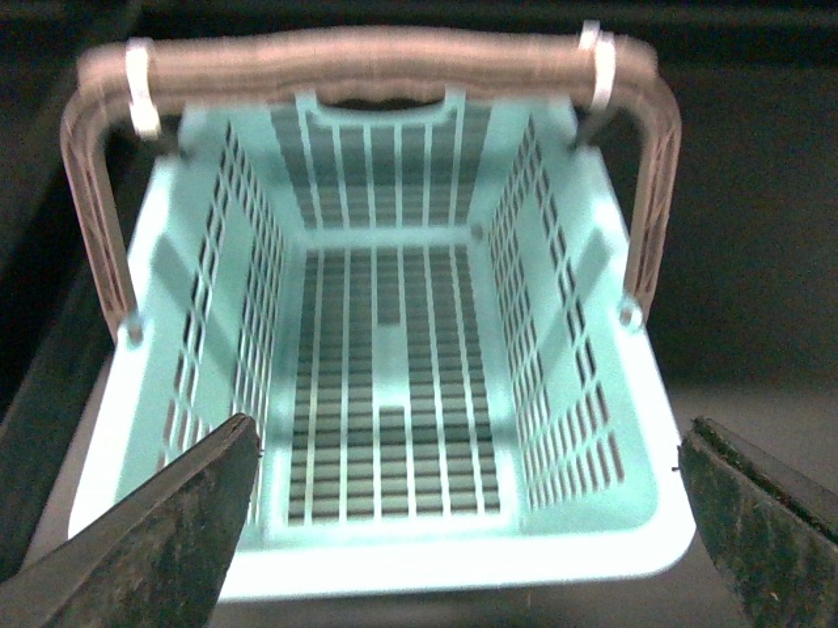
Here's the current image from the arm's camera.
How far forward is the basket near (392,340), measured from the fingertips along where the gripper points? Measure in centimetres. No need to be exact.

Roughly 33 centimetres ahead of the tips.

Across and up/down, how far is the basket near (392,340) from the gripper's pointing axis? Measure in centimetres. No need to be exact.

It's 3 centimetres left and 19 centimetres down.

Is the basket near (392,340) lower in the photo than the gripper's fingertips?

No.

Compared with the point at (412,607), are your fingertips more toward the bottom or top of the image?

The fingertips are nearer the top of the image than the point at (412,607).

